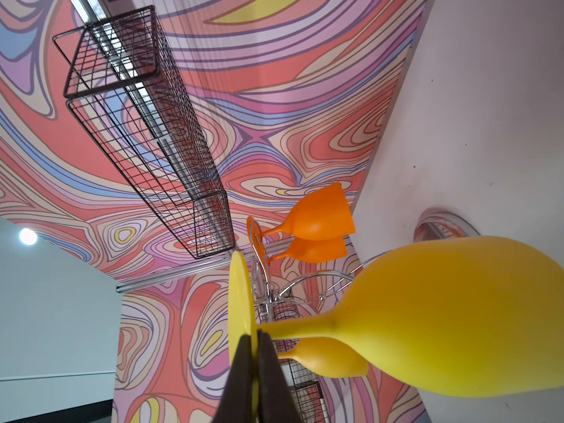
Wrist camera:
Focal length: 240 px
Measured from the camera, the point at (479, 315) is 12.1 cm away.
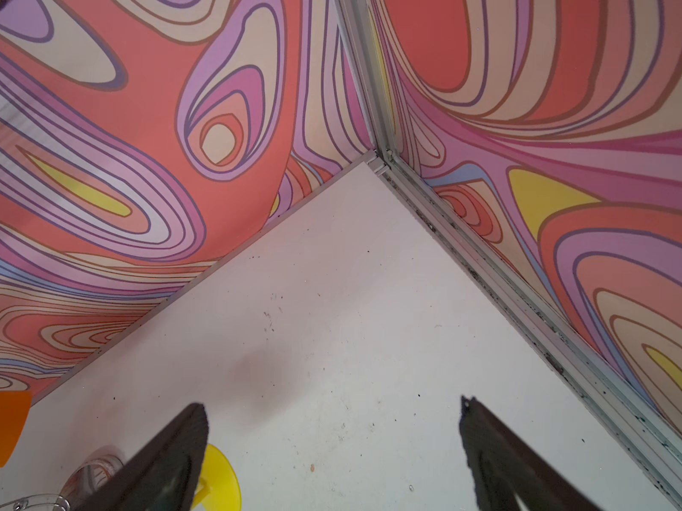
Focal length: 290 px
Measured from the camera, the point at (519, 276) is 44.5 cm away.
